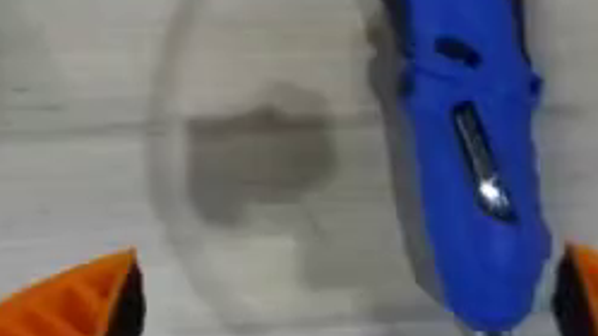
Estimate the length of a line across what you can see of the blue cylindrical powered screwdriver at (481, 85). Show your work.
Physical span ≈ 5.3 cm
Opposite edges: (399, 99), (539, 76)
Span in the image = √((539 − 399)² + (99 − 76)²) = 142 px
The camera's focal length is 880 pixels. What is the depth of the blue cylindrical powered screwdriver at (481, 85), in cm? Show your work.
Depth = focal length × physical span ÷ span in the image = 880 × 5.3 ÷ 142 = 32.8 cm
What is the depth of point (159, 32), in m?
0.353
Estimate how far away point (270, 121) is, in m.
0.364
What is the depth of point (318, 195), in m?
0.372
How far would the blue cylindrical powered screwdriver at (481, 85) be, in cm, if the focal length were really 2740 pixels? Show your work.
Depth = focal length × physical span ÷ span in the image = 2740 × 5.3 ÷ 142 = 102.3 cm
